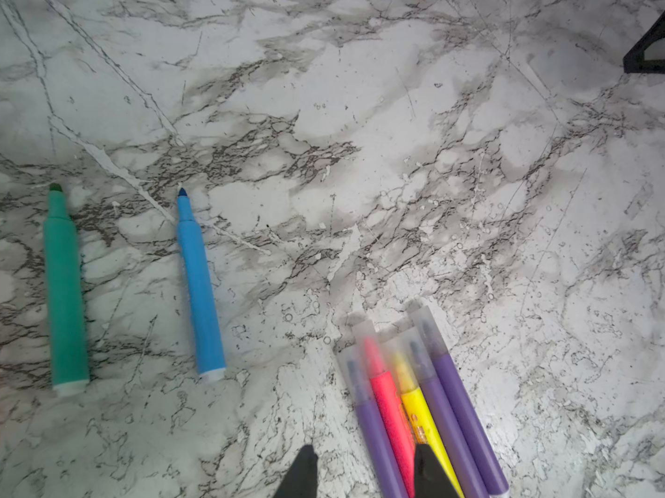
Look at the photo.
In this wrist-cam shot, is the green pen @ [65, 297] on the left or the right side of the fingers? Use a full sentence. To reach the green pen @ [65, 297], the hand has to go left.
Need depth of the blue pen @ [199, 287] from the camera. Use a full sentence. In camera coordinates, the blue pen @ [199, 287] has a depth of 196 mm.
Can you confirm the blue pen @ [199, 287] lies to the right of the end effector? nope
